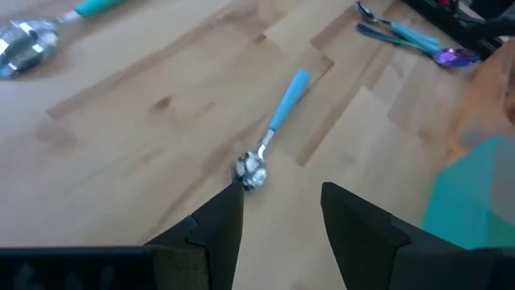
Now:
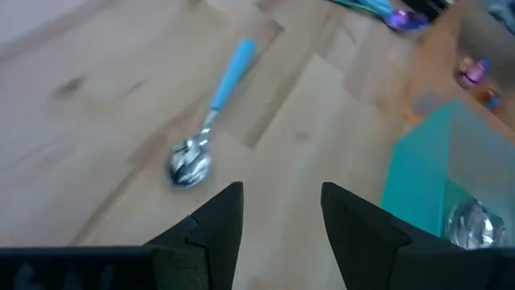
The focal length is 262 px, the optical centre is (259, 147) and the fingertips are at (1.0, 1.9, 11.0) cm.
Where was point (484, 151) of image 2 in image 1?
out of view
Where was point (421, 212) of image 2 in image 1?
[461, 237]
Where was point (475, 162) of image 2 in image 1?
out of view
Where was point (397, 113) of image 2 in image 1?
[443, 146]
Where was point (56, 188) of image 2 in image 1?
[144, 184]
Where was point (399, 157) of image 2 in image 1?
[442, 186]
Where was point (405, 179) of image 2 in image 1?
[447, 206]
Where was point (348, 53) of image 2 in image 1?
[395, 86]
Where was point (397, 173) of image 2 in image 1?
[439, 201]
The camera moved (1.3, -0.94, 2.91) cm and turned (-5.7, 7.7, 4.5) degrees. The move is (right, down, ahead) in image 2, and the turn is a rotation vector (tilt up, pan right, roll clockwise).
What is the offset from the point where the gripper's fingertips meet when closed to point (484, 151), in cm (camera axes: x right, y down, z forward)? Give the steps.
Match in image 1: out of view, so can't triangulate
Estimated depth: about 25.0 cm
Right of the camera: about 21.8 cm
Down from the camera: about 0.4 cm
From the fingertips = (right, down, depth) - fingertips = (21.8, 0.4, 25.0) - (1.0, 1.9, 11.0) = (20.8, -1.5, 14.0) cm
Between the fingers? no
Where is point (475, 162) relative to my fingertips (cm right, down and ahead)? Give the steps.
Match in image 1: out of view, so can't triangulate
Estimated depth: about 26.1 cm
Right of the camera: about 21.8 cm
Down from the camera: about 1.5 cm
From the fingertips = (right, down, depth) - fingertips = (21.8, 1.5, 26.1) - (1.0, 1.9, 11.0) = (20.8, -0.4, 15.1) cm
Between the fingers? no
